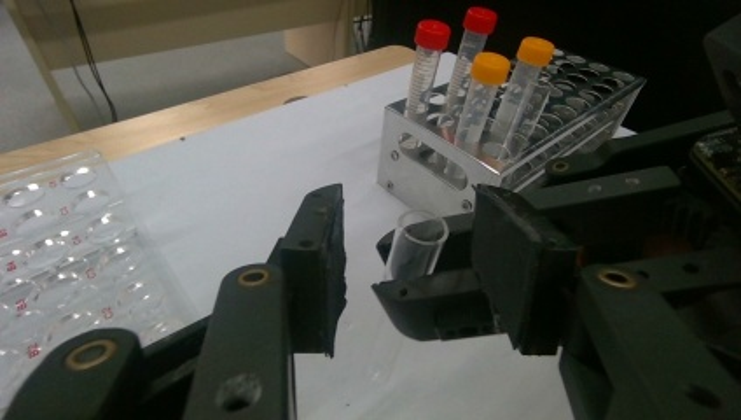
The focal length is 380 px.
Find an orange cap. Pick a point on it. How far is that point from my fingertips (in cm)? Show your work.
Where the fingertips would meet: at (403, 216), depth ≈ 11.2 cm
Orange cap: at (490, 70), depth ≈ 21.4 cm
Forward = object depth - fingertip depth = 21.4 - 11.2 = 10.2 cm
Right of the fingertips ≈ 5.8 cm
Down from the fingertips ≈ -8.1 cm
Total distance = sqrt(forward^2 + right^2 + down^2) = sqrt(10.2^2 + 5.8^2 + (-8.1)^2) = 14.3 cm
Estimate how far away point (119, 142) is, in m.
0.38
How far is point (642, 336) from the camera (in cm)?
5.4
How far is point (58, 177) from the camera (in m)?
0.20
